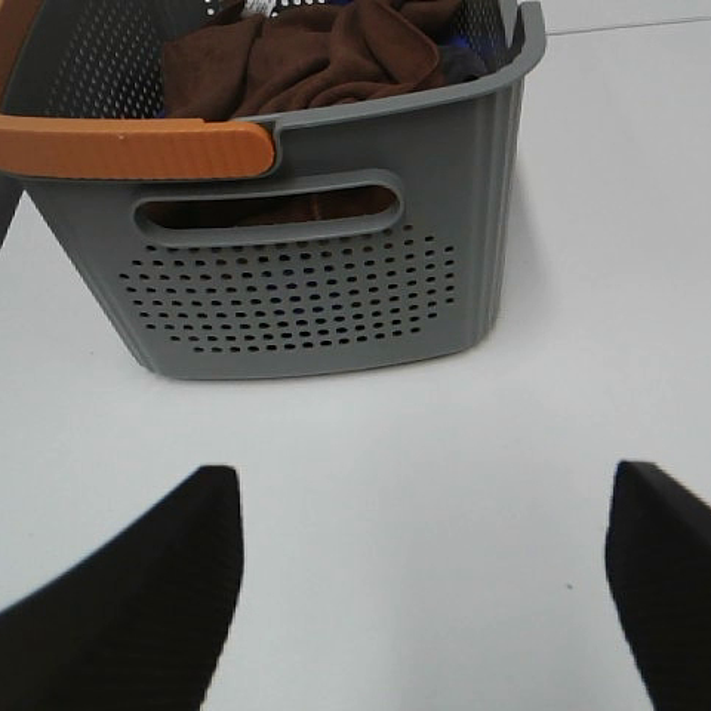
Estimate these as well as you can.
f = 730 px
Prompt: Where does the orange handle seen at [114, 148] sit, left or right, with respect to the gripper?
Response: Hmm, left.

Prompt: How far is the grey perforated basket seen at [397, 285] from the end of the gripper fingers in cm?
Response: About 27.7 centimetres from the grey perforated basket seen at [397, 285].

Prompt: Report the depth value at the orange handle seen at [114, 148]. (Unit: cm)
Response: Around 30.1 centimetres.

